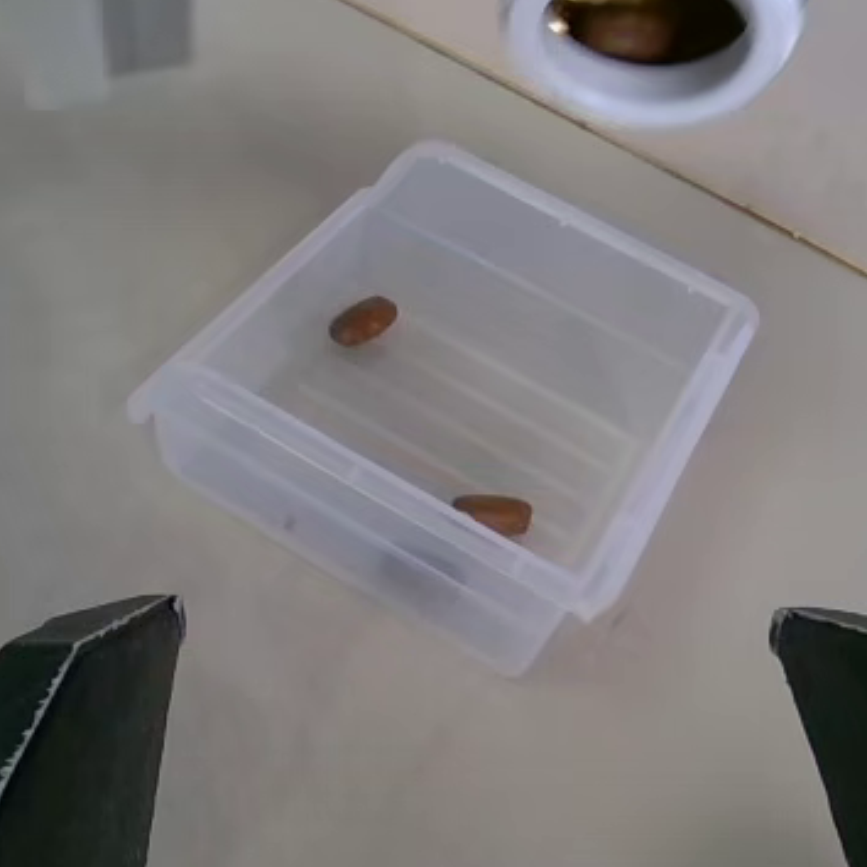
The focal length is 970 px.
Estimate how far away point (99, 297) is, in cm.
24.5
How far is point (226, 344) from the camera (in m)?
0.21
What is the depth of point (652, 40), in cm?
13.9
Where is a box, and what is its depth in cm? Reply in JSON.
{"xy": [346, 505], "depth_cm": 19.0}
